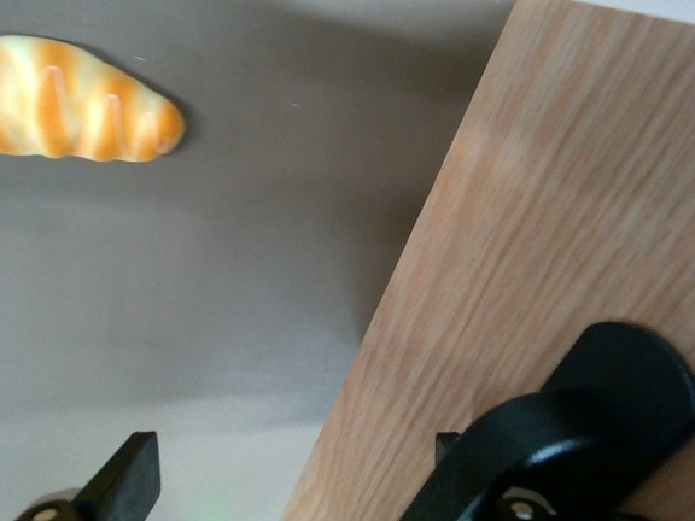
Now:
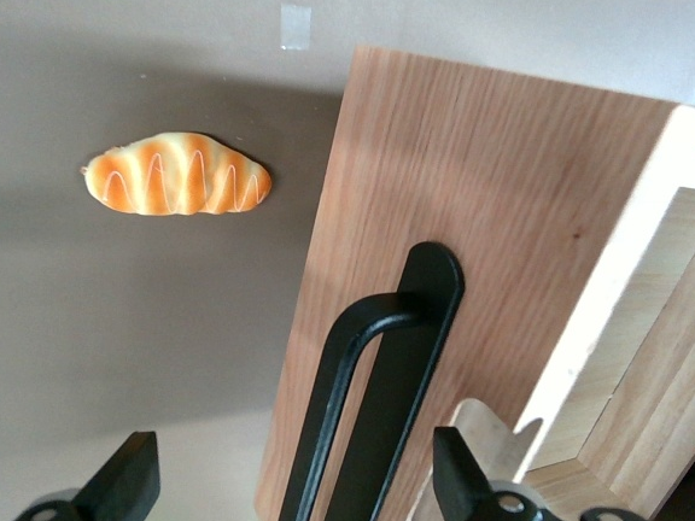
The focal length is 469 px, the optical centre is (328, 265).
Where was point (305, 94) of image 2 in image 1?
[239, 3]
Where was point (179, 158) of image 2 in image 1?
[23, 74]
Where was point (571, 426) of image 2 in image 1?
hidden
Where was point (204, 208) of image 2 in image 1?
[77, 150]
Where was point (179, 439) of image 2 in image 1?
[81, 425]
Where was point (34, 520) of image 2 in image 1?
on the gripper
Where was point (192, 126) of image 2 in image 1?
[61, 31]
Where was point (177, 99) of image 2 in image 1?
out of view
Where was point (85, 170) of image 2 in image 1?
out of view
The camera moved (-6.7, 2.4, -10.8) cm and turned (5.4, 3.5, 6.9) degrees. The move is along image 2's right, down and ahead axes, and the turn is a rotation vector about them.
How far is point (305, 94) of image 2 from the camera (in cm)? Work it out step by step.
Match in image 1: (239, 3)
Lens distortion: small
Corrected for the turn = (239, 3) rotated by (-5.4, -3.5, -6.9) degrees = (186, 68)
Shift in x = 186 - 305 = -119 px
Pixels from centre = 186 - 328 = -142 px
Depth = (focal length × move right - pixels from centre × move ahead) / shift = (469 × (-6.7) - (-142) × (-10.8)) / (-119) = (-3142.3 - 1533.6) / (-119) = -4675.9 / (-119) = 39.3 cm
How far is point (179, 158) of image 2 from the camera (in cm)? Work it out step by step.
Match in image 1: (23, 74)
Lens distortion: small
Corrected for the turn = (23, 74) rotated by (-5.4, -3.5, -6.9) degrees = (-28, 156)
Shift in x = -28 - 179 = -207 px
Pixels from centre = -28 - 328 = -356 px
Depth = (focal length × move right - pixels from centre × move ahead) / shift = (469 × (-6.7) - (-356) × (-10.8)) / (-207) = (-3142.3 - 3844.8) / (-207) = -6987.1 / (-207) = 33.8 cm
